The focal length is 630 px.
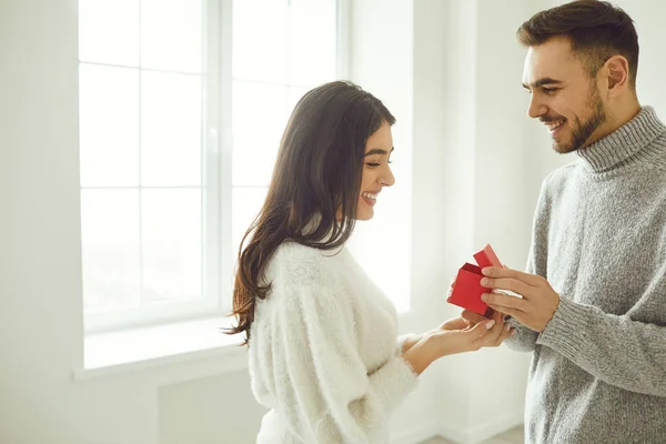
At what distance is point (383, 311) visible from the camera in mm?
1551

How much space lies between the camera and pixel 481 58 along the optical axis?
3070 millimetres

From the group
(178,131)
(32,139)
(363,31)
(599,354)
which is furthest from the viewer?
(363,31)

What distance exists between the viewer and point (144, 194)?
2.68m

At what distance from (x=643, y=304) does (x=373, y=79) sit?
7.11 feet

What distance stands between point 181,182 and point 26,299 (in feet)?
3.05

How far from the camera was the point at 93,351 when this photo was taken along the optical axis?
229 cm

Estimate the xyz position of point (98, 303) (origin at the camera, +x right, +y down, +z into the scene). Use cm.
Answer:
(-96, 33, 259)

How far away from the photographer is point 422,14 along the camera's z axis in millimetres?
3053

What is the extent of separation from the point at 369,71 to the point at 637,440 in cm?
232

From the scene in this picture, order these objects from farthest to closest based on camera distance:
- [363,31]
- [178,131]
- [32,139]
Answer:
1. [363,31]
2. [178,131]
3. [32,139]

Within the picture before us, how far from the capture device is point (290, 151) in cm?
144

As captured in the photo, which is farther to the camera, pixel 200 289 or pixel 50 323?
pixel 200 289

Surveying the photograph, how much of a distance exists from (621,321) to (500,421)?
7.50 feet

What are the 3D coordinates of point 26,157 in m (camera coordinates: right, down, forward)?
(-0.97, -0.20, 1.99)

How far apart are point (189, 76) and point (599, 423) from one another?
2.14m

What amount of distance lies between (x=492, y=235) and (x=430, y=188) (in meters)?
0.41

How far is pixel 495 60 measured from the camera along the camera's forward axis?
10.3ft

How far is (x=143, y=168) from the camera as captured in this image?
2.68 meters

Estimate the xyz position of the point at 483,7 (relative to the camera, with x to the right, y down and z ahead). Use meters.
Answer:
(0.73, -1.04, 3.05)

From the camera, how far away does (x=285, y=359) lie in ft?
4.42

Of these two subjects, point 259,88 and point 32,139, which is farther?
point 259,88

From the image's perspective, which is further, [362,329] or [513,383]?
[513,383]
